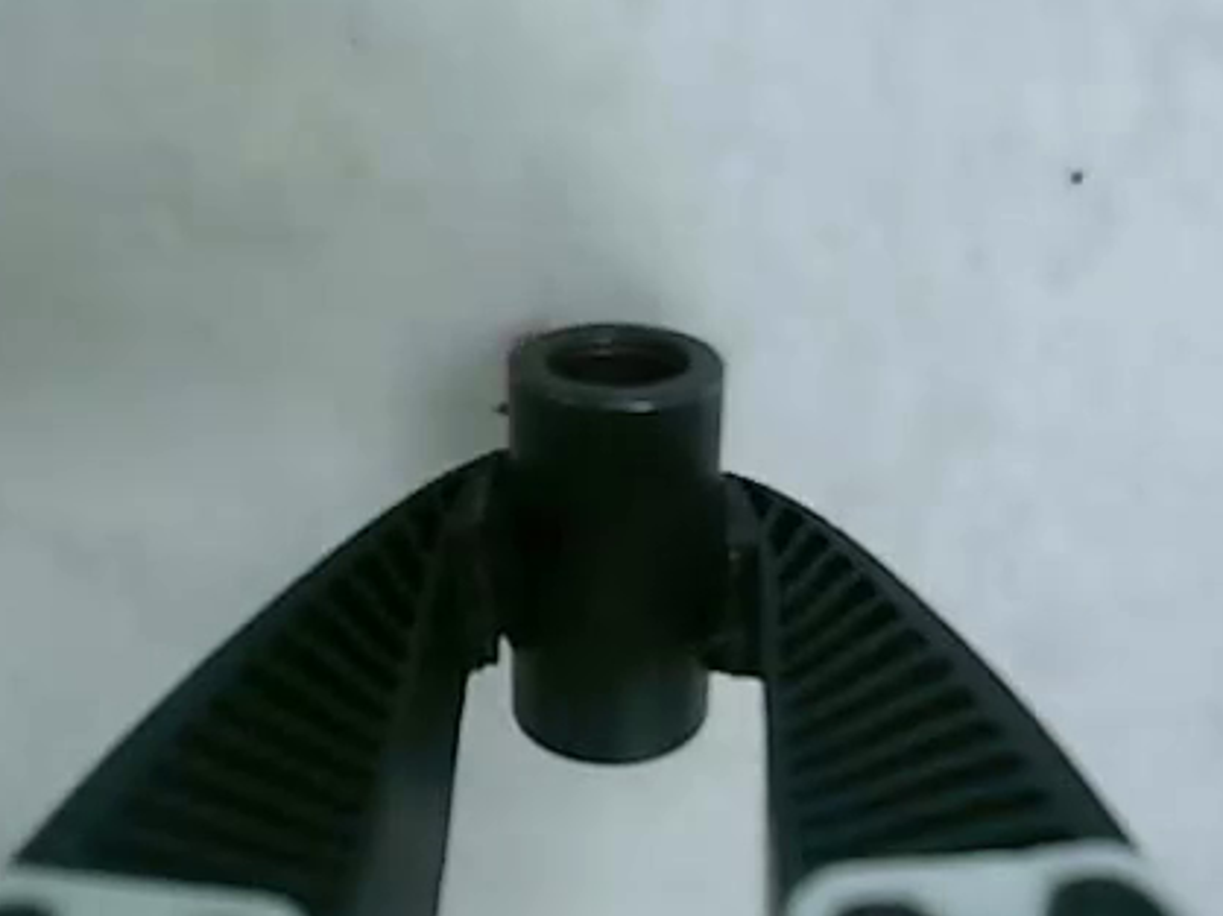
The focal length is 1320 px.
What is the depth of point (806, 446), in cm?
13.4
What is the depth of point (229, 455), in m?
0.14
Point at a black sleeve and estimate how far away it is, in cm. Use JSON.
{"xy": [610, 554], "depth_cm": 11.1}
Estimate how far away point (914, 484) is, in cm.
13.5
